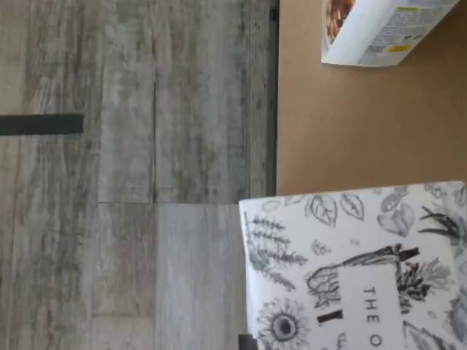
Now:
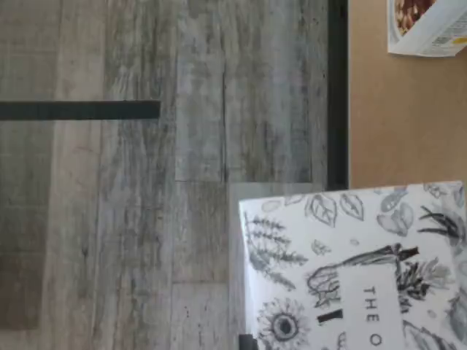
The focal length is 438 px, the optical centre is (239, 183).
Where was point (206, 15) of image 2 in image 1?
[137, 20]
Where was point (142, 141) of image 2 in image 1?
[63, 158]
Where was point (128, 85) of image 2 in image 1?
[49, 97]
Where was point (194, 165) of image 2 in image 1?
[120, 185]
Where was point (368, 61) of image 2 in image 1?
[299, 72]
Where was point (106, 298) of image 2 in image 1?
[20, 332]
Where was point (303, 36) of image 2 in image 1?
[244, 42]
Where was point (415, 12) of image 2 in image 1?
[339, 18]
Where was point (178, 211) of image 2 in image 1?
[101, 235]
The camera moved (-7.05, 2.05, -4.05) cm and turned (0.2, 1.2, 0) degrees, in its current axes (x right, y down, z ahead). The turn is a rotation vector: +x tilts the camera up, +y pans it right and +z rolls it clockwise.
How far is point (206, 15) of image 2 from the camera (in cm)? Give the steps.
Same point in image 1: (137, 20)
Lens distortion: small
With the camera's turn undone = (137, 20) rotated by (-0.2, -1.2, 0) degrees = (127, 21)
Disparity in x = 127 - 206 = -79 px
Pixels from centre = 127 - 239 = -112 px
Depth = (focal length × move right - pixels from centre × move ahead) / disparity = (438 × (-7.05) - (-112) × (-4.05)) / (-79) = (-3087.9 - 453.6) / (-79) = -3541.5 / (-79) = 44.8 cm
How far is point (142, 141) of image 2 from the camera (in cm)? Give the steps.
Same point in image 1: (63, 158)
Lens distortion: small
With the camera's turn undone = (63, 158) rotated by (-0.2, -1.2, 0) degrees = (52, 159)
Disparity in x = 52 - 142 = -90 px
Pixels from centre = 52 - 239 = -187 px
Depth = (focal length × move right - pixels from centre × move ahead) / disparity = (438 × (-7.05) - (-187) × (-4.05)) / (-90) = (-3087.9 - 757.35) / (-90) = -3845.25 / (-90) = 42.7 cm
